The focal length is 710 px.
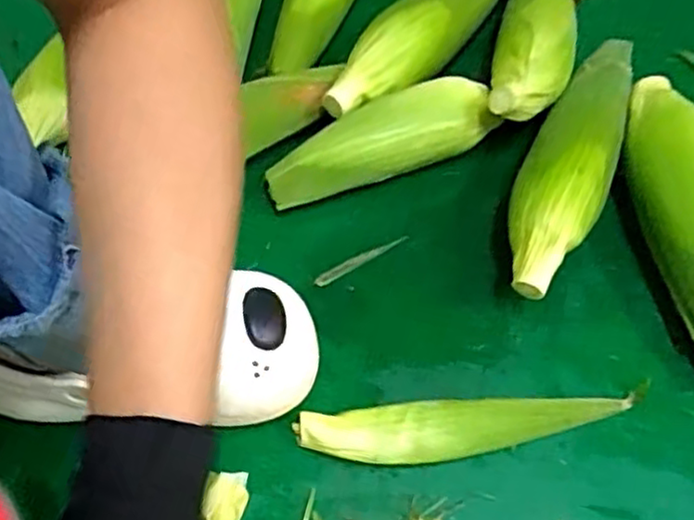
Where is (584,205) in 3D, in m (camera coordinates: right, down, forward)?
(0.175, -0.037, 0.552)

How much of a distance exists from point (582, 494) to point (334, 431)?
18.0 centimetres

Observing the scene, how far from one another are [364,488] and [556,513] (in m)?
0.134

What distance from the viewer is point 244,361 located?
463 mm

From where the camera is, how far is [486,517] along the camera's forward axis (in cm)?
48.1

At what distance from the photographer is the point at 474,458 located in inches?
19.61

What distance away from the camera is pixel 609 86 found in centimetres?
63.6

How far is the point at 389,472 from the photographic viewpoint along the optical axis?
49.5 centimetres

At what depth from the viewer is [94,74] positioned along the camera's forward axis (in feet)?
0.898

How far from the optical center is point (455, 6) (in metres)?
0.651

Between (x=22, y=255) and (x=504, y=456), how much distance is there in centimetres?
36.1

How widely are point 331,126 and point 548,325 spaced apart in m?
0.243

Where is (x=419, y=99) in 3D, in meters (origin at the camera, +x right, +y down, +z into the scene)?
(0.057, -0.126, 0.604)

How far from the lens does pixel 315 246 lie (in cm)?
60.1

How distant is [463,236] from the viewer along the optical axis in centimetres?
61.9

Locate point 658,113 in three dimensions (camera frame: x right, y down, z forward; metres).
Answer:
(0.244, -0.111, 0.600)
